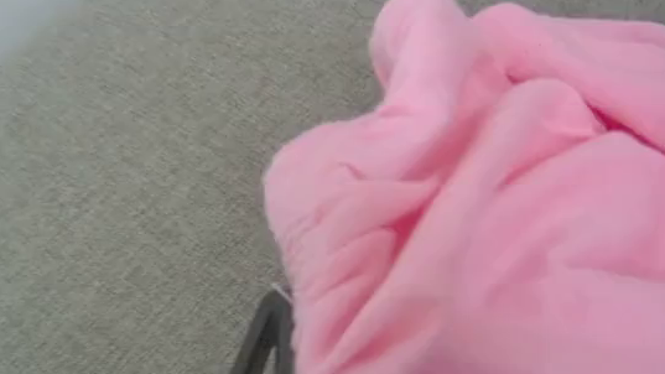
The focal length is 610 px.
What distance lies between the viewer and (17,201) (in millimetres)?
234

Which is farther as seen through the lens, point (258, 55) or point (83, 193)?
point (258, 55)

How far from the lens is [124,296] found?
207 mm

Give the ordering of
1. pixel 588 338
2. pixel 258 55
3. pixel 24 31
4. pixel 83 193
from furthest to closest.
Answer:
pixel 24 31 > pixel 258 55 > pixel 83 193 > pixel 588 338

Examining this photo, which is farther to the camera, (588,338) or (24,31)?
(24,31)

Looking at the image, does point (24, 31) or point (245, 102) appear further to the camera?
point (24, 31)

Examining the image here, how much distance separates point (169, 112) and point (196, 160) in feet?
0.100

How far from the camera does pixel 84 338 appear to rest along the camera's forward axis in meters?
0.199

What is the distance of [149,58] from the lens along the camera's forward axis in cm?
27.7

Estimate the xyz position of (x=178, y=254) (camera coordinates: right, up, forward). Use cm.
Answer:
(-5.5, -2.5, 21.6)

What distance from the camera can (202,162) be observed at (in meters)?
0.240

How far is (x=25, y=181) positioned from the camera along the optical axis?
0.240 metres

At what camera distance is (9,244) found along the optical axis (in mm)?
223

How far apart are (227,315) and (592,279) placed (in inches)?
4.57

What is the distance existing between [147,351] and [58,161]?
0.095 m

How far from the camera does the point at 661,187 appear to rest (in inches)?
6.30

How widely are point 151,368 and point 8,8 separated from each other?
11.24 inches

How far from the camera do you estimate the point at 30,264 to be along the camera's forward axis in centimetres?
21.7

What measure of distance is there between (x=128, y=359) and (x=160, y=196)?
2.54 inches

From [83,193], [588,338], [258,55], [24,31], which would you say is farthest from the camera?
[24,31]

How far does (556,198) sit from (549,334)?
3.5cm

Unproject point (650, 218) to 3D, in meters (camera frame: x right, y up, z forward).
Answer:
(0.081, -0.008, 0.155)

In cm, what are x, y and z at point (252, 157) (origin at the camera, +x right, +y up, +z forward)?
(-3.2, 1.1, 24.0)
